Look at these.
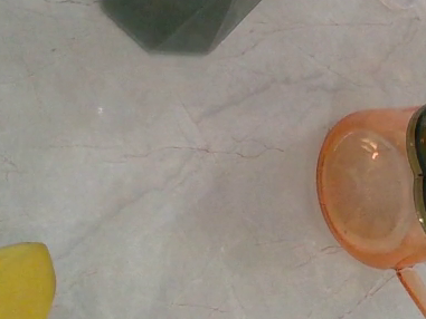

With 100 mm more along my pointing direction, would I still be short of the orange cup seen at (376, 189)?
yes
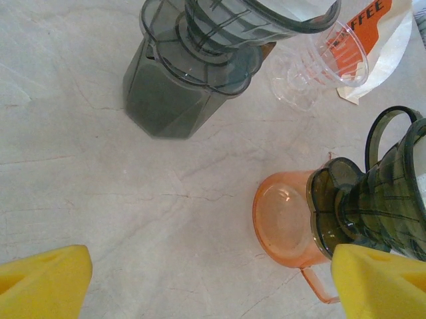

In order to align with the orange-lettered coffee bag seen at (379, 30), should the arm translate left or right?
Right.
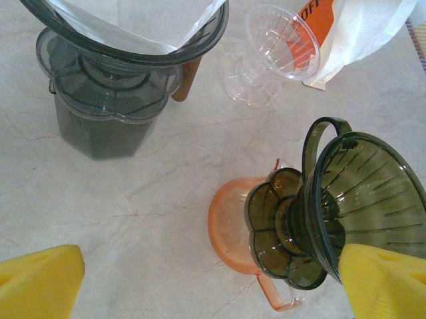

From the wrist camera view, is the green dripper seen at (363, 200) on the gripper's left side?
no
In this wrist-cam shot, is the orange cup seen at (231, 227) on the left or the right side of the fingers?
Looks like right.
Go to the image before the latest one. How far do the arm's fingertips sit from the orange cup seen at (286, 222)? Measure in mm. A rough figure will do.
About 207 mm.
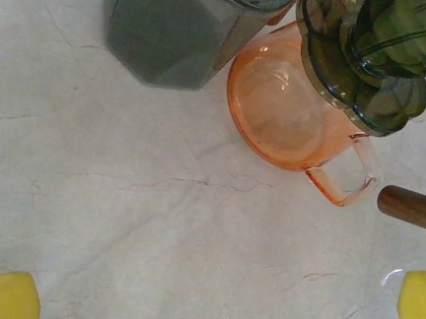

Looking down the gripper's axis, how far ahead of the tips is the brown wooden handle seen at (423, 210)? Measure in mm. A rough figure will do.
Approximately 137 mm.
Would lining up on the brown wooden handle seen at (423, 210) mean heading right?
yes
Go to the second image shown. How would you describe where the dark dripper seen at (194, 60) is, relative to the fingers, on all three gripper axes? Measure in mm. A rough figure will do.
Approximately 11 mm to the left, 56 mm up and 125 mm forward.
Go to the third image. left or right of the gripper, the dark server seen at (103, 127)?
Left.
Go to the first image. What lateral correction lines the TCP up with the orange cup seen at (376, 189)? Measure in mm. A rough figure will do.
Best guess: 82 mm to the right.
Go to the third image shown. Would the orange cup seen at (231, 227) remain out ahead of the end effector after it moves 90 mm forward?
yes
